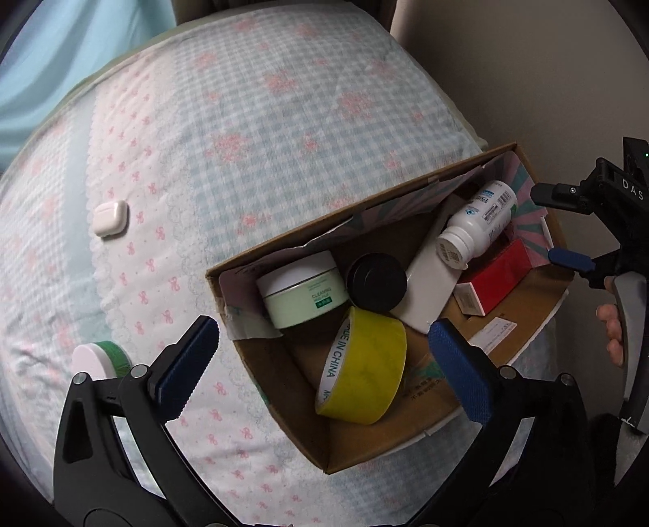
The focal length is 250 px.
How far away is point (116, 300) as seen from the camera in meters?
0.220

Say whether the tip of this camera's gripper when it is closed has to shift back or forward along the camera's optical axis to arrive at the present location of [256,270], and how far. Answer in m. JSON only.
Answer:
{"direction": "forward", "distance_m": 0.052}

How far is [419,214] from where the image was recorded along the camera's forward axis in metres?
0.263

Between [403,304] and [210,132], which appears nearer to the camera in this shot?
[403,304]

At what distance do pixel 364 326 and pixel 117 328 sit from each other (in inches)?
11.37

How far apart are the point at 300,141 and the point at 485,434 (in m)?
0.299

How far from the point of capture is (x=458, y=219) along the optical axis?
21.7 cm

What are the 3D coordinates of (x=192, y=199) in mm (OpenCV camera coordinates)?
(-149, -55, 249)

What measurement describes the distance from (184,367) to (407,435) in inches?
6.24

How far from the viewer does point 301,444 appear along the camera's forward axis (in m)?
0.131

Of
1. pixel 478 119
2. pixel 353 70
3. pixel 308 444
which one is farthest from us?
pixel 478 119

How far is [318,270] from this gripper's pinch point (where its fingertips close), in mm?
59

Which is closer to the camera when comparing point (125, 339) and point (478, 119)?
point (125, 339)

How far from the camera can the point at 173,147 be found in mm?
257

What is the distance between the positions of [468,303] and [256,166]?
277 mm

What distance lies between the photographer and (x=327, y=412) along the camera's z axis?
0.152m

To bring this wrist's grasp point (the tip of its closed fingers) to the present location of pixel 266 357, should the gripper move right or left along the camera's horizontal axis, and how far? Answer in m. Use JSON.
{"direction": "left", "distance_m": 0.043}

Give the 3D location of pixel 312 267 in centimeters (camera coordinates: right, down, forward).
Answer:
(-0.9, 1.4, 18.4)

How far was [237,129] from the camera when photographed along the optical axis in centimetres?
26.8

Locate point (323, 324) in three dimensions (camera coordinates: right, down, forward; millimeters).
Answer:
(-1, 75, 238)

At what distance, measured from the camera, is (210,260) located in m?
0.242

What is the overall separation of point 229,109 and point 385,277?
0.912 ft

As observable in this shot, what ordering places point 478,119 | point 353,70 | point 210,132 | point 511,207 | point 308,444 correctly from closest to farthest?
point 308,444
point 511,207
point 210,132
point 353,70
point 478,119

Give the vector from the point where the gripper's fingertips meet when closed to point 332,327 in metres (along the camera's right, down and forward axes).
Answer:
(0.008, 0.044, 0.108)

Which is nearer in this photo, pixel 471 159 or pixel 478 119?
pixel 471 159

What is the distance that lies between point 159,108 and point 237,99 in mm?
127

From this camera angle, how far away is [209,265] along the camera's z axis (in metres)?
0.241
